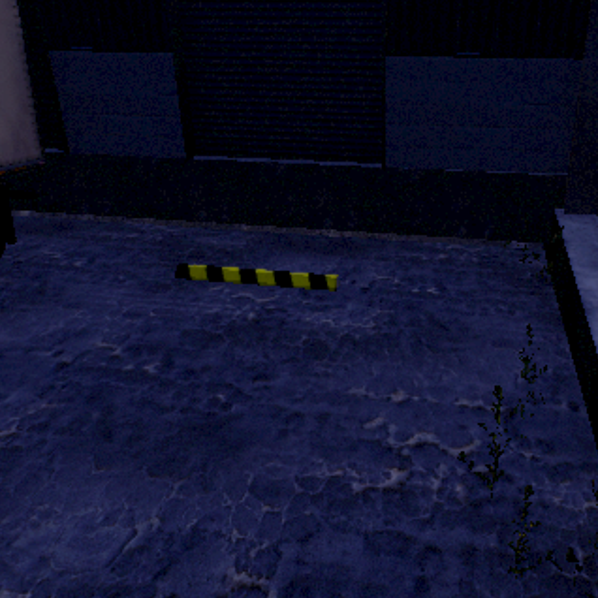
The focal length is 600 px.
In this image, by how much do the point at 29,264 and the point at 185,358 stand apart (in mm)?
3989

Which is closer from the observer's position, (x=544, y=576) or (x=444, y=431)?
(x=544, y=576)

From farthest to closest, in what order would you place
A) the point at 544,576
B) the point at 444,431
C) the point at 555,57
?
the point at 555,57
the point at 444,431
the point at 544,576

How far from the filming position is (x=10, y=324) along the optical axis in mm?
7167

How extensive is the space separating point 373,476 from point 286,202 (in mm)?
5462

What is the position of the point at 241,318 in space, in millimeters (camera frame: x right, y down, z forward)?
(-605, 201, 7039)

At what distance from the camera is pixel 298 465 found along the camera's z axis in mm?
4601

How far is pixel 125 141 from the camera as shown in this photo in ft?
30.9

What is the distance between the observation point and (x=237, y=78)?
866 centimetres

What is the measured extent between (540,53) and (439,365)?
4.31 m

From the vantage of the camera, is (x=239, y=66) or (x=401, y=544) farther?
(x=239, y=66)

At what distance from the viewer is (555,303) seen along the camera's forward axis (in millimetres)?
7036

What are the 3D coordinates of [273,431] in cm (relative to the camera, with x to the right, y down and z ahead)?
(-17, 106, 501)

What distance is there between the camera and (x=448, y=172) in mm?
8136

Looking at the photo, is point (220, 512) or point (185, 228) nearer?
point (220, 512)

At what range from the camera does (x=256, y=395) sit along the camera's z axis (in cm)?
552

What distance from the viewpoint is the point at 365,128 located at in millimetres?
8427

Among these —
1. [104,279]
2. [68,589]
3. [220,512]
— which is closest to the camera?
[68,589]

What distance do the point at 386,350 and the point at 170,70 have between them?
17.4ft

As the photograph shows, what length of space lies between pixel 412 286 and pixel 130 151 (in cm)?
485

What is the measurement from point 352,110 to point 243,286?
294 cm

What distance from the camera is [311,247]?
9.34 m

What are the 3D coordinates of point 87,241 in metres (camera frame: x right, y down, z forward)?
(-3.24, -0.94, 9.94)
